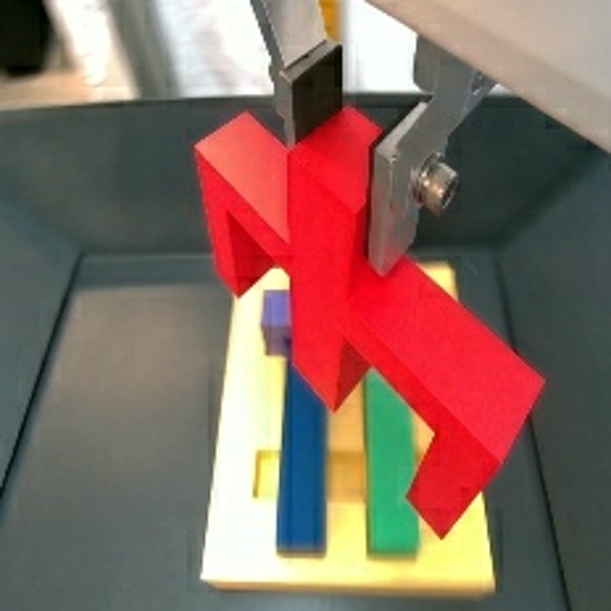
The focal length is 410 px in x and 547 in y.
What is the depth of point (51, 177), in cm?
45.6
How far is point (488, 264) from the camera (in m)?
0.506
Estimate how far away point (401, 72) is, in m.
0.530
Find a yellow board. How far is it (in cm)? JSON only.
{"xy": [240, 551], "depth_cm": 32.9}
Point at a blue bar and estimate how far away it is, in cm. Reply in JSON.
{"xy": [301, 528], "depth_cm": 30.9}
